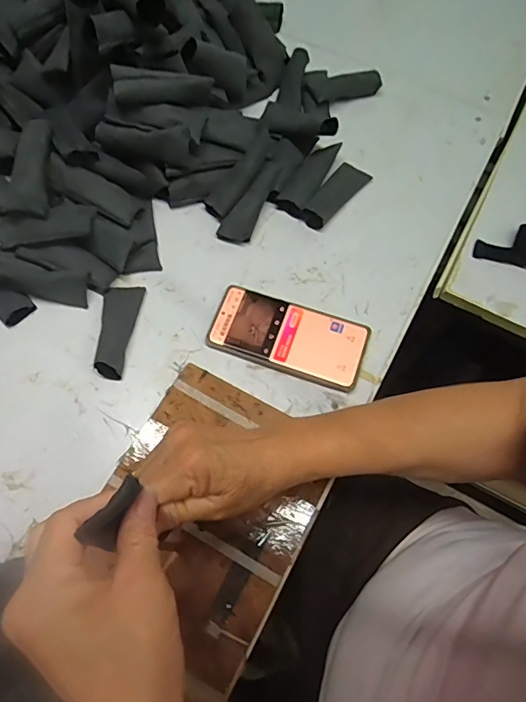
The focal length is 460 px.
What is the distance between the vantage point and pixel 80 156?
486mm

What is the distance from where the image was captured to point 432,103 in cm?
60.0

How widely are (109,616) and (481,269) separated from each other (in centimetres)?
50.2

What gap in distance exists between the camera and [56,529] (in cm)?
20.0

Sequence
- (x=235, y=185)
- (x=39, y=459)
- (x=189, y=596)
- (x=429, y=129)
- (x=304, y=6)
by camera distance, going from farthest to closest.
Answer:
(x=304, y=6) → (x=429, y=129) → (x=235, y=185) → (x=39, y=459) → (x=189, y=596)

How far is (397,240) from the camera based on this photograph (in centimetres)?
54.2

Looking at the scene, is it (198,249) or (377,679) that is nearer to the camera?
(377,679)

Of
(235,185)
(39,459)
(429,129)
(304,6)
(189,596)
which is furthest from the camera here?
(304,6)

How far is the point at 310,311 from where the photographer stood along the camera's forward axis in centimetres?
49.4

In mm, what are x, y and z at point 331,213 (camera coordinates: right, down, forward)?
(79, -158, 541)

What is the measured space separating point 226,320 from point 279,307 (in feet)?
0.193

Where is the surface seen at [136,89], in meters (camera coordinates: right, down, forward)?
(-0.128, -0.264, 0.475)

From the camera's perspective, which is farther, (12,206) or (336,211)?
(336,211)

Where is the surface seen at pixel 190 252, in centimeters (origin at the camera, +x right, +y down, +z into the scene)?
(-8.4, -11.3, 53.6)

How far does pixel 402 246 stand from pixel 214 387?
0.275 m

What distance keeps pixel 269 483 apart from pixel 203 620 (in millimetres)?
166

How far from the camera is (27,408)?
0.451m

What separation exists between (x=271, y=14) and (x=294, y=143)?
259mm

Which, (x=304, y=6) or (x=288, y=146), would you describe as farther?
(x=304, y=6)

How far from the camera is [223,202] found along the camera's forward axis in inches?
20.73

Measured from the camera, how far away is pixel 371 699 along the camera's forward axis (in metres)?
0.328

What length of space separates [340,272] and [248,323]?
12.8 cm

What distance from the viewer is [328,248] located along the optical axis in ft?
1.757
